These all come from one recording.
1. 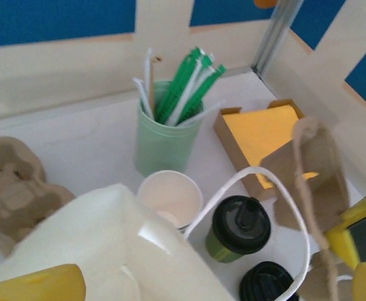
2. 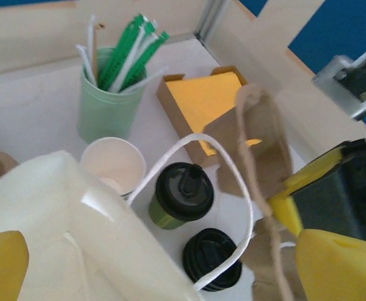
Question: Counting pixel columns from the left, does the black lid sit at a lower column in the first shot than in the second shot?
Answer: No

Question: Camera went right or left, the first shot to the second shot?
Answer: Right

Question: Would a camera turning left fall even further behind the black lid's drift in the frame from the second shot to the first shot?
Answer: Yes

